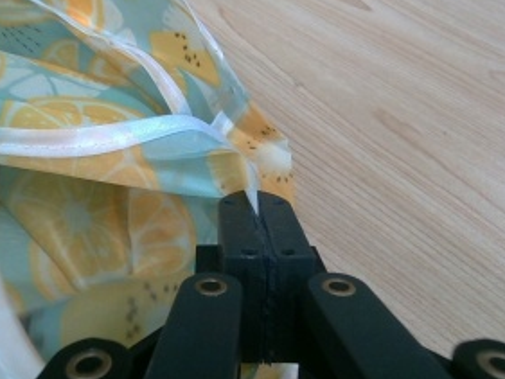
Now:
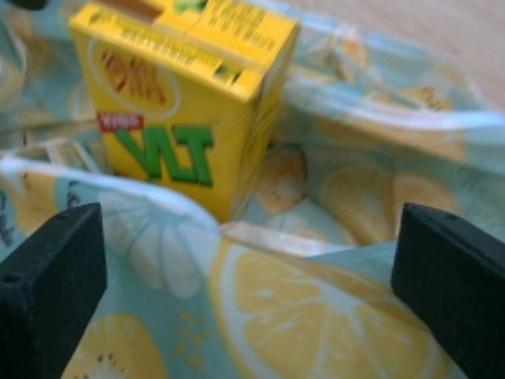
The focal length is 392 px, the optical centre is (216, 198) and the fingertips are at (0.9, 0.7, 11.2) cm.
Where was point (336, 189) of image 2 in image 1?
[32, 194]
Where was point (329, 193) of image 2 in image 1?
[21, 200]
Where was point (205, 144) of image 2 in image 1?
out of view
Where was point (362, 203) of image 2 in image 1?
[63, 217]
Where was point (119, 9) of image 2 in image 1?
out of view
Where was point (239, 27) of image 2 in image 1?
out of view
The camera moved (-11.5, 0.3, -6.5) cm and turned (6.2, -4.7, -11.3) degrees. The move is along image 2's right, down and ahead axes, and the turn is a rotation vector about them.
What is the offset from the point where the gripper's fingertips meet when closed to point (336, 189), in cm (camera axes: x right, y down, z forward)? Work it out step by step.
In image 1: (32, 194)
Lens distortion: small
Corrected for the turn = (32, 194) rotated by (-6.2, 4.7, 11.3) degrees = (70, 204)
Parallax in x = 70 - 336 = -266 px
Pixels from centre = 70 - 216 = -146 px
Depth = (focal length * move right - pixels from centre * move ahead) / parallax = (392 * (-11.5) - (-146) * (-6.5)) / (-266) = (-4508 - 949) / (-266) = -5457 / (-266) = 20.5 cm
Right of the camera = (x - centre x) * depth / focal length = (336 - 216) * 20.5 / 392 = 6.3 cm
Down from the camera = (y - centre y) * depth / focal length = (189 - 198) * 20.5 / 392 = -0.5 cm
From the fingertips = (right, down, depth) - fingertips = (6.3, -0.5, 20.5) - (0.9, 0.7, 11.2) = (5.4, -1.2, 9.3) cm
Between the fingers? no
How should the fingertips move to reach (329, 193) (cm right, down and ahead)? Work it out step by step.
In image 1: (21, 200)
Lens distortion: small
Corrected for the turn = (21, 200) rotated by (-6.2, 4.7, 11.3) degrees = (58, 208)
Parallax in x = 58 - 329 = -271 px
Pixels from centre = 58 - 216 = -158 px
Depth = (focal length * move right - pixels from centre * move ahead) / parallax = (392 * (-11.5) - (-158) * (-6.5)) / (-271) = (-4508 - 1027) / (-271) = -5535 / (-271) = 20.4 cm
Right of the camera = (x - centre x) * depth / focal length = (329 - 216) * 20.4 / 392 = 5.9 cm
Down from the camera = (y - centre y) * depth / focal length = (193 - 198) * 20.4 / 392 = -0.3 cm
From the fingertips = (right, down, depth) - fingertips = (5.9, -0.3, 20.4) - (0.9, 0.7, 11.2) = (5.0, -1.0, 9.2) cm
Between the fingers? no
